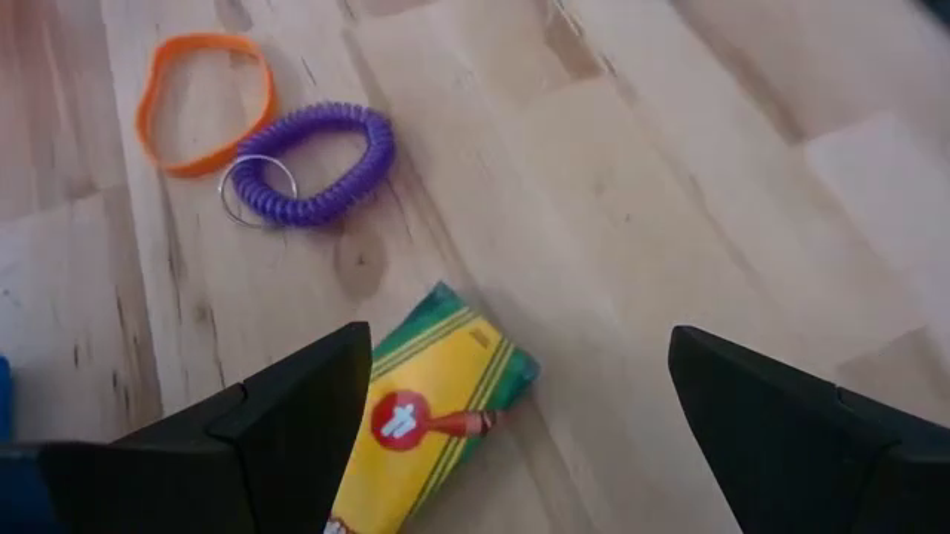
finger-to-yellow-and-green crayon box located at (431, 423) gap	3 cm
